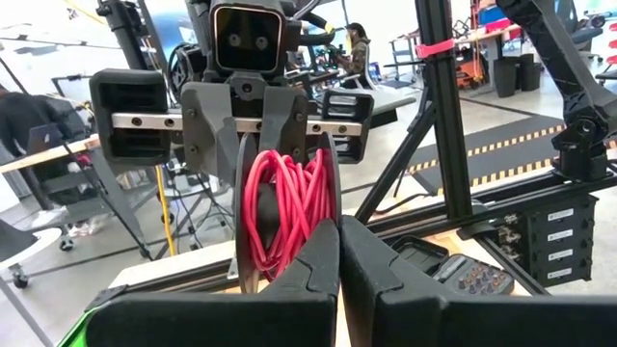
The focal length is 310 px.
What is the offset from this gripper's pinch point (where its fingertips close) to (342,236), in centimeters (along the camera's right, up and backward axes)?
(-0.1, 0.2, 2.2)

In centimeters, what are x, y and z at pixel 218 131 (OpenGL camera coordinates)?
(-5.3, 2.6, -17.7)

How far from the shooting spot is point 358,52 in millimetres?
3771

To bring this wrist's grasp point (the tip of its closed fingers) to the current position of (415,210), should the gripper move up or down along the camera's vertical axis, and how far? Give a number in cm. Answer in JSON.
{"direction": "down", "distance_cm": 5.0}

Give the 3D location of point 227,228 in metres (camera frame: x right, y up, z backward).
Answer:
(-0.648, -0.404, -2.410)

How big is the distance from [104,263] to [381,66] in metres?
4.380

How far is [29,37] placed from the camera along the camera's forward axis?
391.5cm

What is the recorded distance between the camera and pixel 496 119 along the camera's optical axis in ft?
10.452

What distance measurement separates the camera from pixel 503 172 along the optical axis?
2131 mm

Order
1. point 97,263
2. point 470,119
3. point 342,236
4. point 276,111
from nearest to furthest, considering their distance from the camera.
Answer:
point 342,236 → point 276,111 → point 97,263 → point 470,119

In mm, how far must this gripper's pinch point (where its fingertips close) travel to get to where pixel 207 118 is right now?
116

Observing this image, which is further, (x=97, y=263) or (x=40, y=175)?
(x=40, y=175)

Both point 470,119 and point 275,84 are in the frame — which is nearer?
point 275,84

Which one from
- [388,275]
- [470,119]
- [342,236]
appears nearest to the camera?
[388,275]

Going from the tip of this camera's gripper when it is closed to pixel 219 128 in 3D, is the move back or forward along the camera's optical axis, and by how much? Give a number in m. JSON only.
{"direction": "forward", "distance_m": 0.069}

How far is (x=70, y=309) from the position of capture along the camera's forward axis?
2.007 m

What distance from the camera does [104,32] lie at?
14.920 ft

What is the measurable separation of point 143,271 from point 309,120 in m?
0.691

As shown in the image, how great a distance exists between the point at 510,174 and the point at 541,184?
1.695 meters

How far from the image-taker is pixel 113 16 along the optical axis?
822 millimetres

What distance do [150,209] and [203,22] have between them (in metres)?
3.467

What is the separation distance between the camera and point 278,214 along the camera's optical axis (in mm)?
114

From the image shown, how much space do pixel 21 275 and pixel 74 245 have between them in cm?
52.9

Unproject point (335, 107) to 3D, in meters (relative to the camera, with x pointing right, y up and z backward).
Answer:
(0.018, 0.052, -0.234)

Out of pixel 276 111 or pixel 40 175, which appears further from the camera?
pixel 40 175

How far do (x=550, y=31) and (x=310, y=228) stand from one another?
0.629 meters

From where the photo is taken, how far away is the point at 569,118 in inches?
21.59
